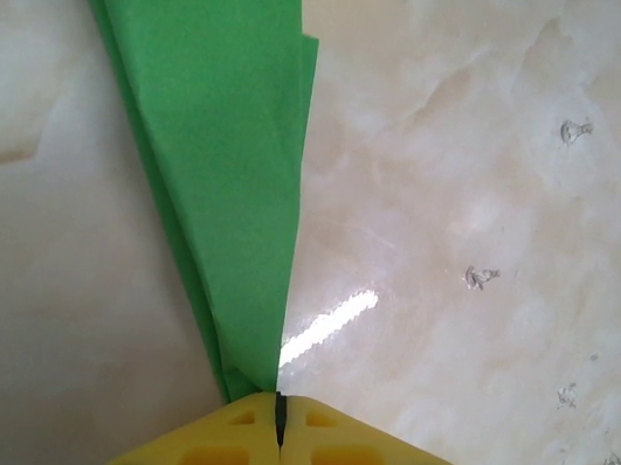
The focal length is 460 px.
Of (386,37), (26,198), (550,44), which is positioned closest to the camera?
(26,198)

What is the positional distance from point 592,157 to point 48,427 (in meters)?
0.156

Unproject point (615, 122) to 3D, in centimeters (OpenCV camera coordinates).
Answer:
(9.3, -3.3, 14.7)

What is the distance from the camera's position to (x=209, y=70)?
82mm

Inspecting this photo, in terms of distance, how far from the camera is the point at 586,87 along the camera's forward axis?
0.140 meters

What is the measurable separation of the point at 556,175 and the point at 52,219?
0.128m

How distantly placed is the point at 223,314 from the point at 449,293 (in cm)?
6.0

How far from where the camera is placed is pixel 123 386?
0.262 ft

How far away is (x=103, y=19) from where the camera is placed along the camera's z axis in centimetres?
7.6

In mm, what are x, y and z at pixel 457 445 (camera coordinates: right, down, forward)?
(39, 56, 121)

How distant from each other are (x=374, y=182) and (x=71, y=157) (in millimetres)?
62

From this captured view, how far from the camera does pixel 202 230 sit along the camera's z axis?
0.274ft

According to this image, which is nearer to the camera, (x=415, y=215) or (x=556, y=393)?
(x=415, y=215)

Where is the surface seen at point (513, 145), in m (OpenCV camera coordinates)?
(0.054, -0.023, 0.126)

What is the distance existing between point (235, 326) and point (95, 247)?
1.17 inches

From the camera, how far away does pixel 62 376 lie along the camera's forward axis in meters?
0.075

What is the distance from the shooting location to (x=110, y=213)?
7.8 centimetres

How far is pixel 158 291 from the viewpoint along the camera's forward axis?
0.083 metres

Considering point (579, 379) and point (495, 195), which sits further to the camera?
point (579, 379)

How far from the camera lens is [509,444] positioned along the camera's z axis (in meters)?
0.131

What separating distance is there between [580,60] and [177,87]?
118 millimetres

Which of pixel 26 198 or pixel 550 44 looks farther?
pixel 550 44

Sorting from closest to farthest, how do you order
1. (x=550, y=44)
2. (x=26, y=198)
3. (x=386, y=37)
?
(x=26, y=198) < (x=386, y=37) < (x=550, y=44)
